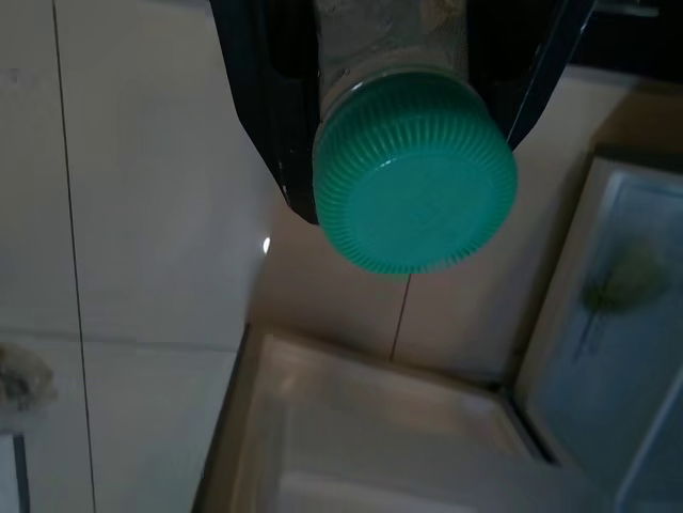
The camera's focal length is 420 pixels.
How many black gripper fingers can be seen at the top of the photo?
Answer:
There are two black gripper fingers.
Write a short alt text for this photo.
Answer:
A gripper holds a container with a ribbed green lid above a pale tiled surface.
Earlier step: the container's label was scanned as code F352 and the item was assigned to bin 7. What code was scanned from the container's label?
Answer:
The scanned code was F352.
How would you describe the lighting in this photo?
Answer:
Dim, with dark shadows
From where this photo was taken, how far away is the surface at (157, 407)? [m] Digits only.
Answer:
0.856
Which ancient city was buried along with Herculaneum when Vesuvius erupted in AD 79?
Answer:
Pompeii
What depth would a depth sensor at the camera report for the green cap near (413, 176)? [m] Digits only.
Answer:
0.064
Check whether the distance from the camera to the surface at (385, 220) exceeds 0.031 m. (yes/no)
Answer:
Yes
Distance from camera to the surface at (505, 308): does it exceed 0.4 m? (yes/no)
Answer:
Yes
